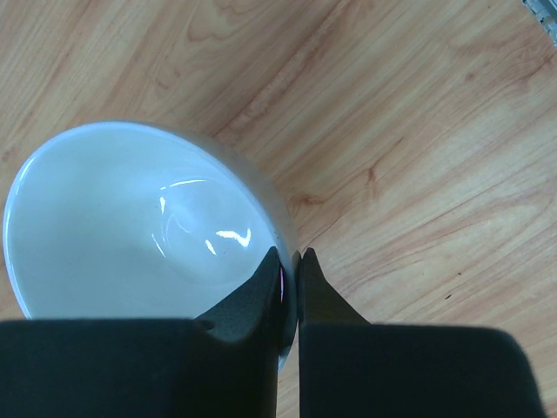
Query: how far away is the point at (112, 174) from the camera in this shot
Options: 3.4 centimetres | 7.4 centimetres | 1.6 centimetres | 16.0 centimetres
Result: 16.0 centimetres
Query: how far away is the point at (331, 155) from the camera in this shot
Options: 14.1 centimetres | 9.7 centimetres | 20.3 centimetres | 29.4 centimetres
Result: 20.3 centimetres
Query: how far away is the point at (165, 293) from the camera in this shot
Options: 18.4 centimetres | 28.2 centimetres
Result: 18.4 centimetres
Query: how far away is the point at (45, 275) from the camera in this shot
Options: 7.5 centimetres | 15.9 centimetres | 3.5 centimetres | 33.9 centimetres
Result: 15.9 centimetres
